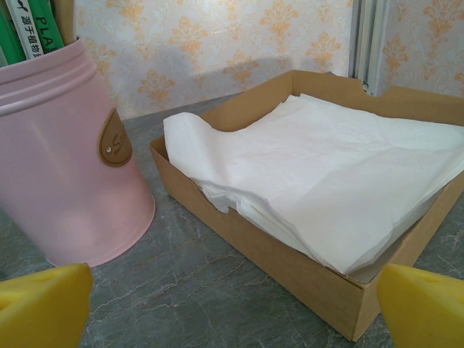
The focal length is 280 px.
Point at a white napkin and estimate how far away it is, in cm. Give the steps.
Pixel: (332, 177)
Edge pixels: (167, 152), (429, 205)
Size in pixels = √((429 - 167)² + (205 - 152)²) = 267 px
Actual size ≈ 19.5 cm
Depth = focal length · actual size / size in pixels = 280 · 19.5 / 267 = 20.4 cm
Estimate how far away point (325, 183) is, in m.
0.220
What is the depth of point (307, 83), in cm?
35.1
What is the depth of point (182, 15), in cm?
41.2
